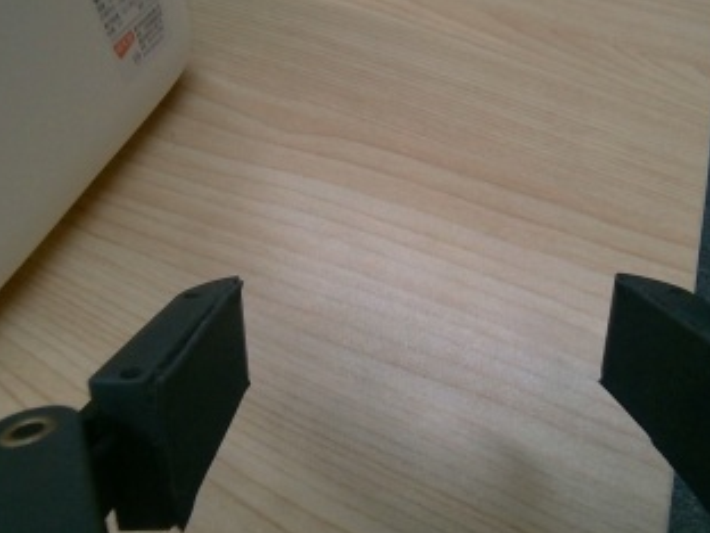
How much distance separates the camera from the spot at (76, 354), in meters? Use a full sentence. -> Looking through the camera, the spot at (76, 354) is about 0.155 m away.
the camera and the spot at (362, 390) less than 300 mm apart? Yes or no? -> Yes
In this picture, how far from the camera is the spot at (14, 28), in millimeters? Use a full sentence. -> The spot at (14, 28) appears at a camera distance of 131 mm.
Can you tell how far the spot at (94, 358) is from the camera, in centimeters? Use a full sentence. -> The distance between the lens and the spot at (94, 358) is 15.4 cm.
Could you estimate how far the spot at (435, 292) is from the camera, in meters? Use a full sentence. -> From where the picture was taken, the spot at (435, 292) is about 0.163 m away.
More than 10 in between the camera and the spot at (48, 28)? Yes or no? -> No
